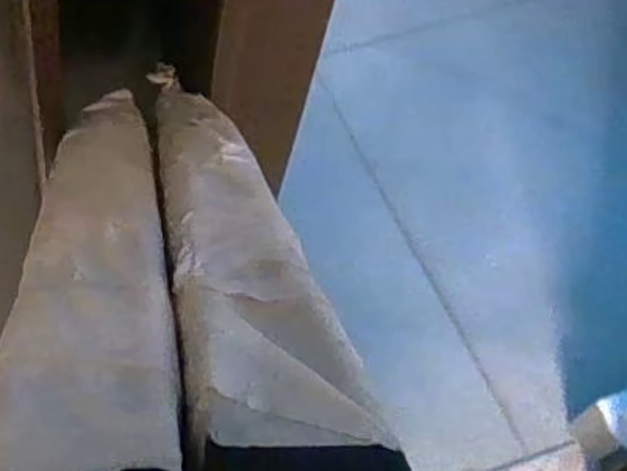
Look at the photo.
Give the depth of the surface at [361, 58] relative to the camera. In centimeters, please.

150.4 centimeters

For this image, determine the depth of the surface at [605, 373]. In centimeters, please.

135.6 centimeters

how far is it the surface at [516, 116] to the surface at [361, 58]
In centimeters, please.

22.4 centimeters

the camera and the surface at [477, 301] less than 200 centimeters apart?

yes

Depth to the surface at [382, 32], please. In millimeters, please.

1532 millimeters

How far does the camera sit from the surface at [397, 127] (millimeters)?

1462 millimeters

